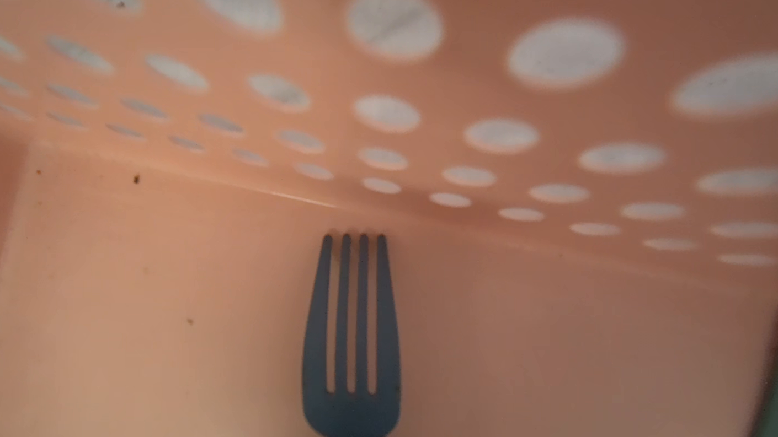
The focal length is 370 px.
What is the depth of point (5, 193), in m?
0.099
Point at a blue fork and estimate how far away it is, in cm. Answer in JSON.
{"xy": [353, 419], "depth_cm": 8.4}
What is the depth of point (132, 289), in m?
0.100
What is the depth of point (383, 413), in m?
0.084
